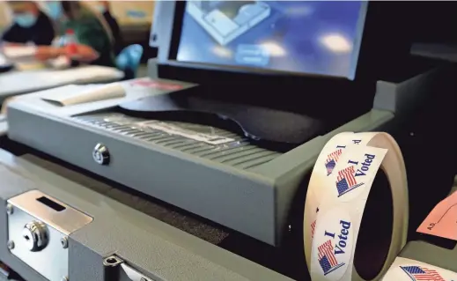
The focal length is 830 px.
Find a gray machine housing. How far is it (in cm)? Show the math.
Location: (191, 171)
Edges: (8, 132), (409, 111)
Apparent size = sqrt((409 - 8)^2 + (132 - 111)^2) = 402 px
Physical size: about 40.1 cm
Depth = focal length * physical size / apparent size = 830 * 40.1 / 402 = 82.8 cm
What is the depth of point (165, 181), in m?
0.826
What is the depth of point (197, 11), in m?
1.090
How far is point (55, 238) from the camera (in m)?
0.801
